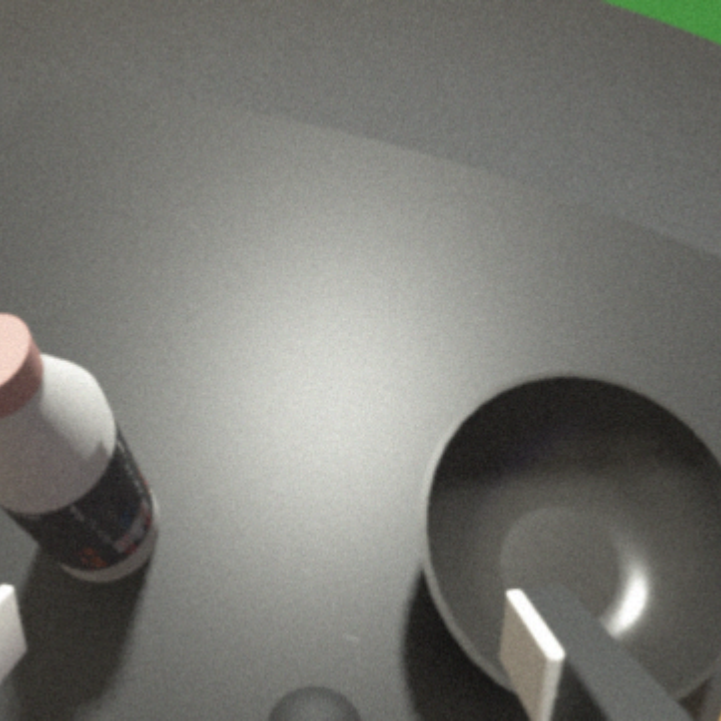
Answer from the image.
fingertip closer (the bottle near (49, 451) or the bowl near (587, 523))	the bottle
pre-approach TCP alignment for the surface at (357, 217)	right: 40 millimetres, then up: 112 millimetres
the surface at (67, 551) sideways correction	left: 84 millimetres
